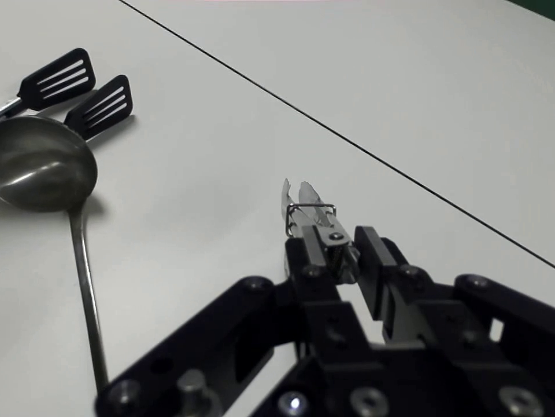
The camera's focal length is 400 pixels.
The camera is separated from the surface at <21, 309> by 288 mm.
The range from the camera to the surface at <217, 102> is 487 mm.
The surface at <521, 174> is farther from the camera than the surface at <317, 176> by 74 mm.
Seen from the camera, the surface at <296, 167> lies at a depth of 442 mm.
